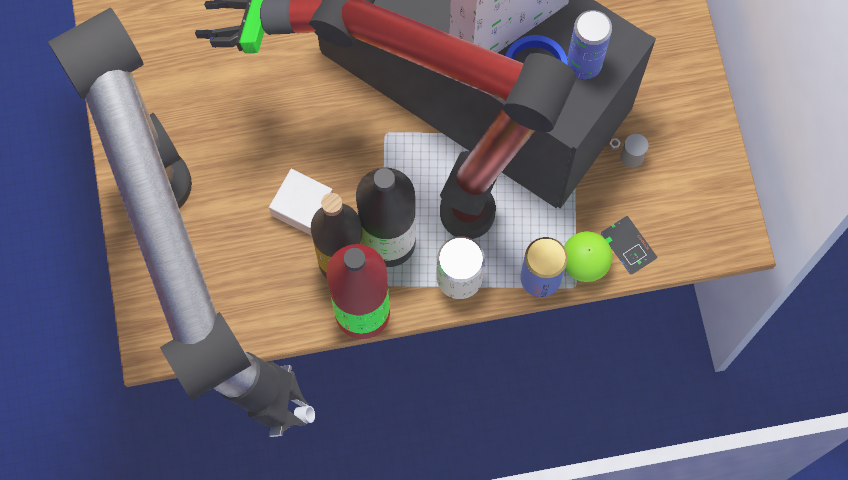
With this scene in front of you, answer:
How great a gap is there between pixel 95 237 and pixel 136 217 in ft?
4.755

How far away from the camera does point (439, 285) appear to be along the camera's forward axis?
2.526 metres

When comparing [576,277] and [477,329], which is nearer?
[576,277]

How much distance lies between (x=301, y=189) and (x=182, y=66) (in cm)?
31.5

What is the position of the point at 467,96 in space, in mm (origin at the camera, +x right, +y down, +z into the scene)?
(66, -217, 2399)

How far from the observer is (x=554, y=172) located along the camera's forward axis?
244.3 cm

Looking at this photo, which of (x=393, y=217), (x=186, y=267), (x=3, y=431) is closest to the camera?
(x=186, y=267)

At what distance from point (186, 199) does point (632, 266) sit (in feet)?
2.398

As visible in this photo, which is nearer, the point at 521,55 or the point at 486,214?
the point at 521,55

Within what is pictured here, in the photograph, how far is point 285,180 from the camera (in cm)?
255.1

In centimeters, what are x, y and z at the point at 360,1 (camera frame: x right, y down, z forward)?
(-8.8, -33.0, 219.5)

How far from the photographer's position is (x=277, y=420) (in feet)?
7.103

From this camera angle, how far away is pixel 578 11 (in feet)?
7.792

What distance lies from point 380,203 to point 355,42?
33.4 cm

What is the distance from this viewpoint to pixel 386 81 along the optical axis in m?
2.574

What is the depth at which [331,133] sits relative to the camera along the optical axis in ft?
8.603

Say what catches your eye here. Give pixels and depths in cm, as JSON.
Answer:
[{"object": "can", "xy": [460, 267], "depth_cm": 243.9}]

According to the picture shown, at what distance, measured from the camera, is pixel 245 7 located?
2.290 meters
